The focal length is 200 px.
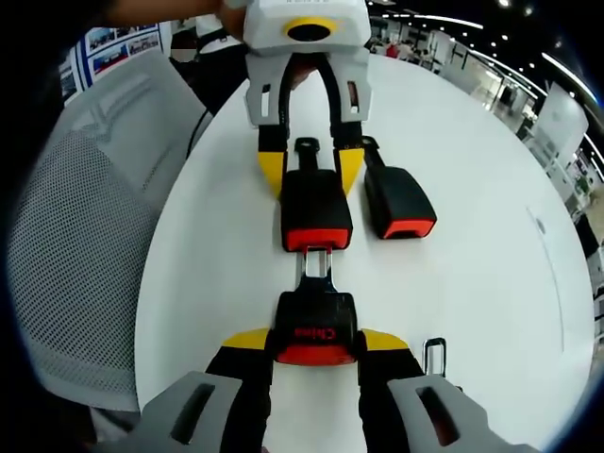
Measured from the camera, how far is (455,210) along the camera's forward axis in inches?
7.32

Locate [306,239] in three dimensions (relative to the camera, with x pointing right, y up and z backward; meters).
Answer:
(-0.001, -0.004, -0.145)

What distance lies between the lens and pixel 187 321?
12.5cm

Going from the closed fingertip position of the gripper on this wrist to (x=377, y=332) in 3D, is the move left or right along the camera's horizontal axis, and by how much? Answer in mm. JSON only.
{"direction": "right", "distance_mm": 33}

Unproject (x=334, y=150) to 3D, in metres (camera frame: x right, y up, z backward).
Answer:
(0.023, 0.071, -0.161)

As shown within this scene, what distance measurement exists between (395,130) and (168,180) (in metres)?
0.35

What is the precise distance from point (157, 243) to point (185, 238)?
37 mm

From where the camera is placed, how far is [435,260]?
15.5 cm

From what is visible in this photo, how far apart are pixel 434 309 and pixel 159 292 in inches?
9.24

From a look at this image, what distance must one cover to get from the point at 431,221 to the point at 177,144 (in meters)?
0.34

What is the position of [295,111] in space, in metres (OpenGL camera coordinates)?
(-0.020, 0.204, -0.290)

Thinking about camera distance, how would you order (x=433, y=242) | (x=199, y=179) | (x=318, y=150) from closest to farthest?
(x=433, y=242) < (x=199, y=179) < (x=318, y=150)

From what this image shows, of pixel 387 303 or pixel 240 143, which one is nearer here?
pixel 387 303

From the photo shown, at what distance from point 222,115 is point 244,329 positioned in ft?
1.14

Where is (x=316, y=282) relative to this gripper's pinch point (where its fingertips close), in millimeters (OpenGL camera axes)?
(2, 27, -15)

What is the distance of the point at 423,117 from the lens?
1.040 feet

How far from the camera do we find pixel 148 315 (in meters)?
0.12

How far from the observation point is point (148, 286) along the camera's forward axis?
13.7cm

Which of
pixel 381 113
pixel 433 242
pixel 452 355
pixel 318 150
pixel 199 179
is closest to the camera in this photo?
pixel 452 355

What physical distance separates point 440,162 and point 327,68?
8.34 inches

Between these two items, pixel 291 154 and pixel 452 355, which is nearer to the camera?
pixel 452 355

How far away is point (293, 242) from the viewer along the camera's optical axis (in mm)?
146

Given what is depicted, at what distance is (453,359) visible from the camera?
108mm

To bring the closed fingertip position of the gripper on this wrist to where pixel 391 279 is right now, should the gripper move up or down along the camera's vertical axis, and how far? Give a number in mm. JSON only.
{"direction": "up", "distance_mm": 25}

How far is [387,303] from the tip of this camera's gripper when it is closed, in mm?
58

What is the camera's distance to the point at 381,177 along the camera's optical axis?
0.554 feet

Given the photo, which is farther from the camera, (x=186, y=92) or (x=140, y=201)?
(x=186, y=92)
